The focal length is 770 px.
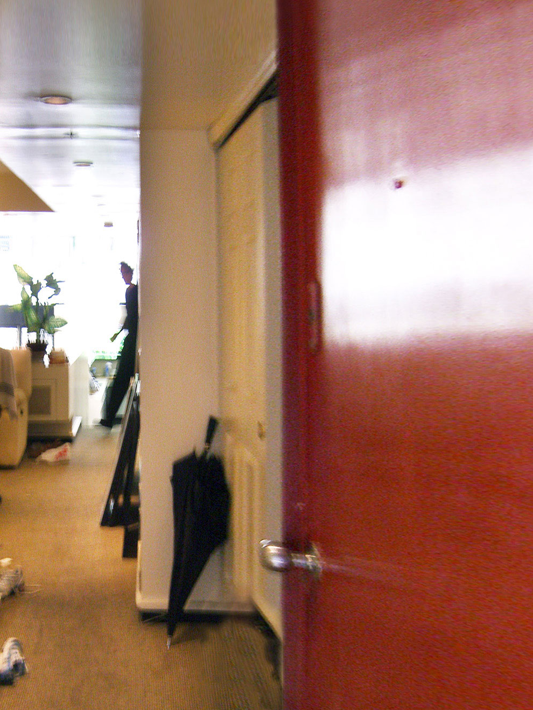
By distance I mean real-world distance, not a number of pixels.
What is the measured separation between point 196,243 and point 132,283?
3145mm

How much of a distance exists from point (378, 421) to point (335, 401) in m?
0.14

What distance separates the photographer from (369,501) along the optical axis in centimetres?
81

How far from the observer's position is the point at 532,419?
52 cm

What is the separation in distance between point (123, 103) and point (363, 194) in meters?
2.49

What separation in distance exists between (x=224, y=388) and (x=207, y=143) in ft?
3.68

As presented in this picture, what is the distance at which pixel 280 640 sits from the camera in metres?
2.99

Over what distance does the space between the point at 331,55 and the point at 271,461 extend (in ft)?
6.69

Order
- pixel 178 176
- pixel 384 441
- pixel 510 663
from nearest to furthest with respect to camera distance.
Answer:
pixel 510 663, pixel 384 441, pixel 178 176

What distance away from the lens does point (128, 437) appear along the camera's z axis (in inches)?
178

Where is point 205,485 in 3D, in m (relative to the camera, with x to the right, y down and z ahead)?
(-0.26, 0.57, 3.36)

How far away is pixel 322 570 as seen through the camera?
975 mm

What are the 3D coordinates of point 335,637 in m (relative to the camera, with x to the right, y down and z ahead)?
(0.08, 0.34, 0.93)

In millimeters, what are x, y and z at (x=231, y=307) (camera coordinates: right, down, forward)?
(-150, -205, 3330)

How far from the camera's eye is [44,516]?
5.13m

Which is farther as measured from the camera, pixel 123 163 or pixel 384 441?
pixel 123 163

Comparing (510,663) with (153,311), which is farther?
(153,311)

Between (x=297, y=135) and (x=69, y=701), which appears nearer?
(x=297, y=135)

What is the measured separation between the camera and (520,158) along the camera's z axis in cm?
52

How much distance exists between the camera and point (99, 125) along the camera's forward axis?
355cm

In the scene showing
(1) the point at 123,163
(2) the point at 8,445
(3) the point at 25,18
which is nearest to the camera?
(3) the point at 25,18

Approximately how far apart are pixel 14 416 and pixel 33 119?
273 cm

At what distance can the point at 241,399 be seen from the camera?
3.19 m
